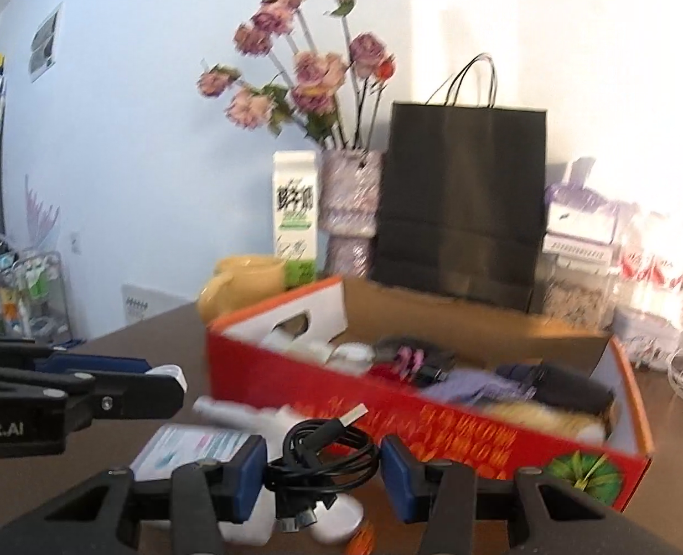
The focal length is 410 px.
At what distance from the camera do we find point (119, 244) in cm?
126.4

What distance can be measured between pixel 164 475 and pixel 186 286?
3.280 feet

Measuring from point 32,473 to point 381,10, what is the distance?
2.920 ft

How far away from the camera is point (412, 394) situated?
0.233 metres

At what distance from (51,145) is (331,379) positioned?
1899mm

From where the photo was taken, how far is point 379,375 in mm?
339

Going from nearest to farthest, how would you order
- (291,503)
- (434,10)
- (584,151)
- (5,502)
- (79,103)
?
(291,503) → (5,502) → (584,151) → (434,10) → (79,103)

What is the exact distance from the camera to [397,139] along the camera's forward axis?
0.637 metres

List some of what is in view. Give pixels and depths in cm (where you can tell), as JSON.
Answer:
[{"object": "coiled black USB cable", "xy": [322, 455]}, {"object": "open red box", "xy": [433, 419], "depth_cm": 22.9}]

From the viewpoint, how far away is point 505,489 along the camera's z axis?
82 mm

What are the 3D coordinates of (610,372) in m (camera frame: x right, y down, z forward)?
(0.252, 0.077, 0.316)

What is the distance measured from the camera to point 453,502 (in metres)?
0.071

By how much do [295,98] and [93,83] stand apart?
3.756 ft

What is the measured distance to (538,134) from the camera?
514mm

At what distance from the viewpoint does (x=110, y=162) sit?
121.7cm

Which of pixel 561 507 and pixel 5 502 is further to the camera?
pixel 5 502

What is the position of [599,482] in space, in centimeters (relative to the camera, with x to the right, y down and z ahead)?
(15.3, 11.1, 18.3)

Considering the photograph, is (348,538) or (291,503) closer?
(291,503)
